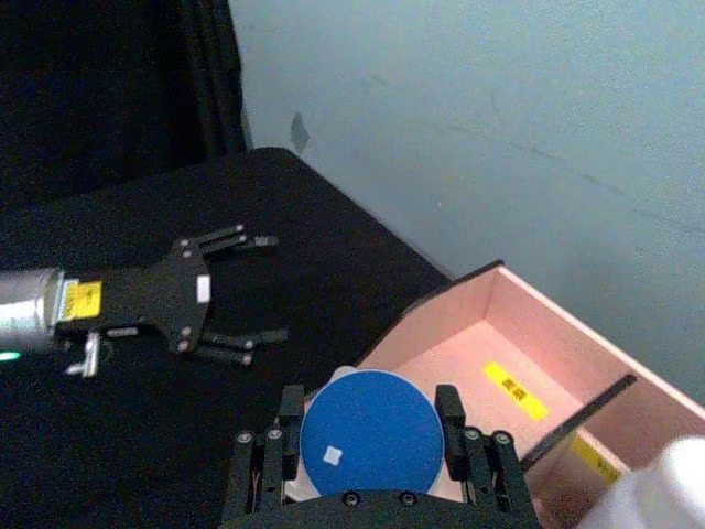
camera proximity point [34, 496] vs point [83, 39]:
Point [34, 496].
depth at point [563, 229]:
14 inches.
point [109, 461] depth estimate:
13 inches.
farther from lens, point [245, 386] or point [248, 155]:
Point [248, 155].
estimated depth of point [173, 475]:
13 inches.
